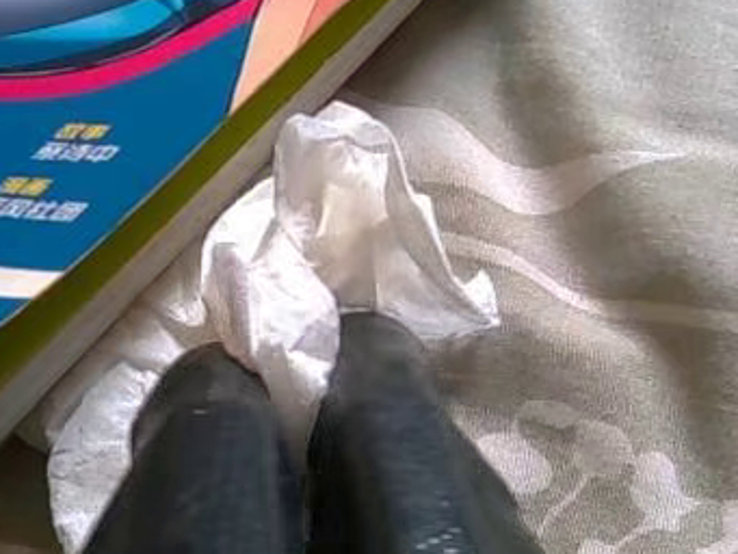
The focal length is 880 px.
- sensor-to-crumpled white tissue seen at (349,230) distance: 114 millimeters
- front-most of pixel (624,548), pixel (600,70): pixel (624,548)
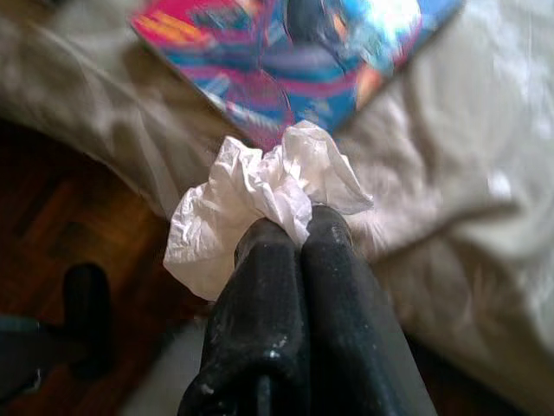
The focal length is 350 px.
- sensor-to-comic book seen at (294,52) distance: 208 millimeters
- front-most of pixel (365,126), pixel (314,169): pixel (314,169)
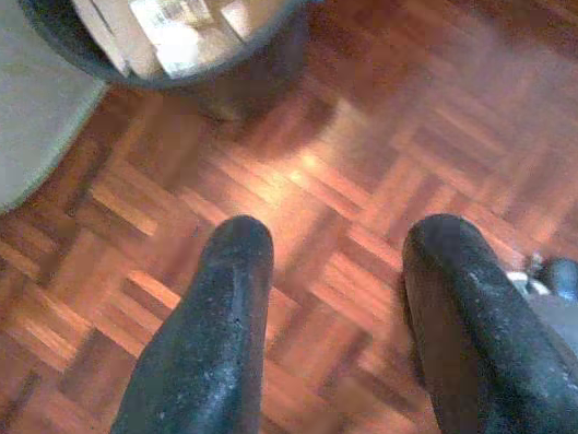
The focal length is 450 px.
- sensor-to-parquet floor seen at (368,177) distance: 627 millimeters
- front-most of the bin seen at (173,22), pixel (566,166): the bin seen at (173,22)
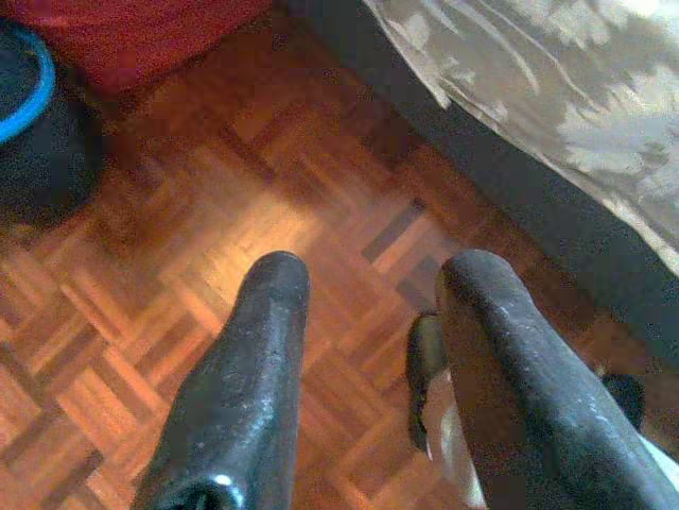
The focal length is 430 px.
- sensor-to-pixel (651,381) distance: 608 millimeters
